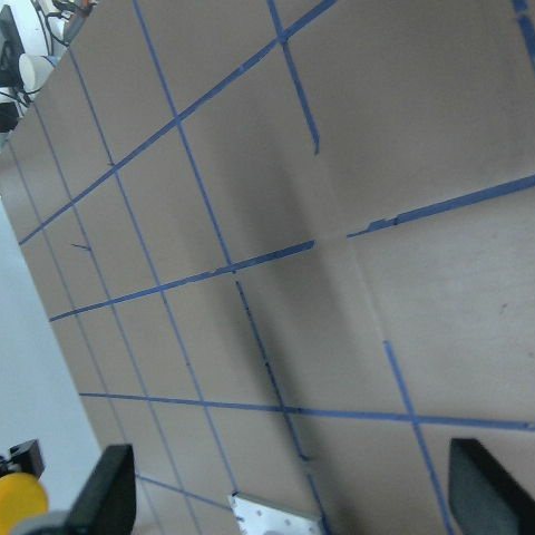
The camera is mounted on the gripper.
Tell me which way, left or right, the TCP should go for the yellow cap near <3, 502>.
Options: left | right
left
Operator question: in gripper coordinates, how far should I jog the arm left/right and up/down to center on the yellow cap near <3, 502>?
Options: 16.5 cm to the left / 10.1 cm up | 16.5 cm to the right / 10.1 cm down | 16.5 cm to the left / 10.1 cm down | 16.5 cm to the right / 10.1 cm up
16.5 cm to the left / 10.1 cm down
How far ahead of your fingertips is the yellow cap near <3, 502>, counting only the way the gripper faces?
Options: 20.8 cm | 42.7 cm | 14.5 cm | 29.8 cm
14.5 cm
